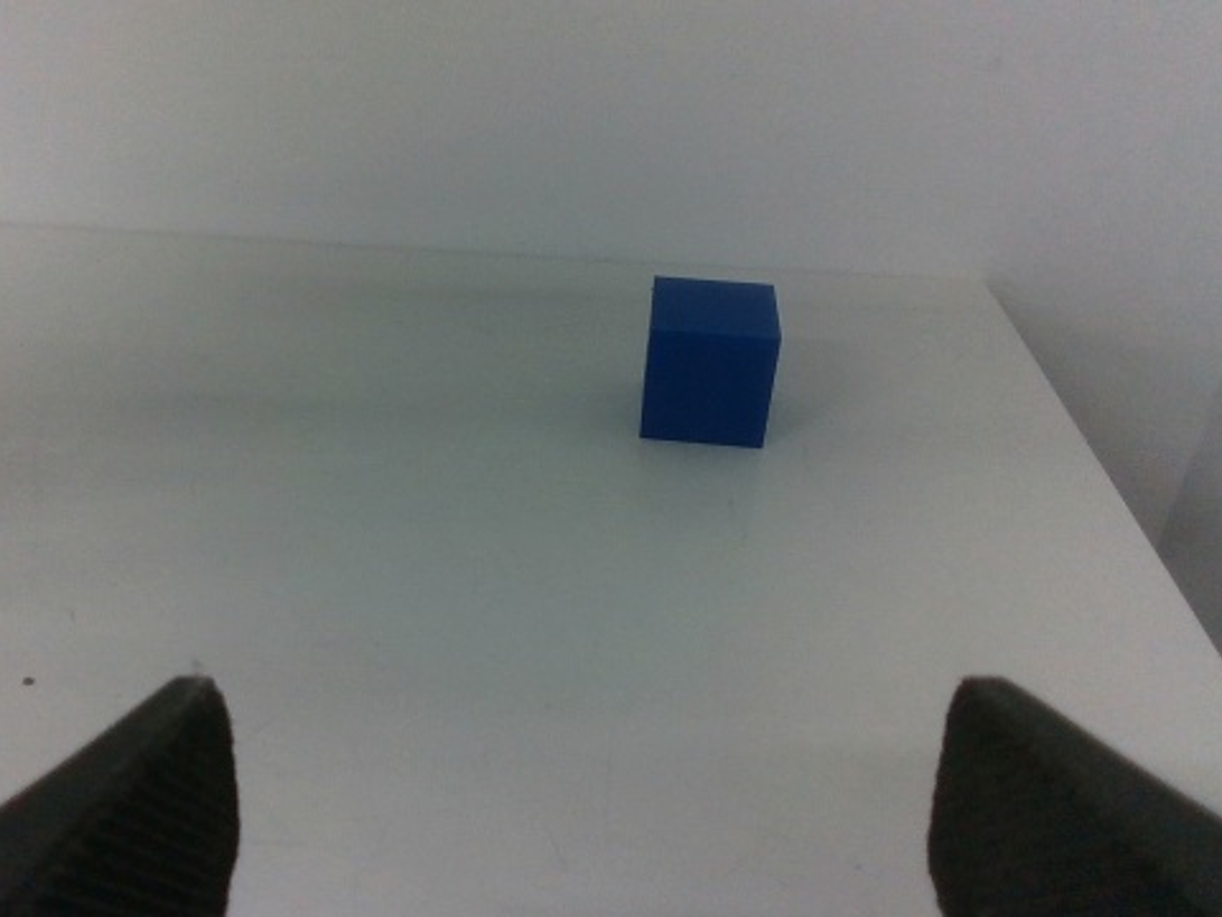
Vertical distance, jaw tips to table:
6 inches
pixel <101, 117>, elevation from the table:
2 inches
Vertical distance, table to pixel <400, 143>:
2 inches
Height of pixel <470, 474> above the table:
0 inches
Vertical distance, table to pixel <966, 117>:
3 inches
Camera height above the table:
10 inches
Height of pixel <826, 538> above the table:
0 inches
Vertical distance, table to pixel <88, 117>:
2 inches
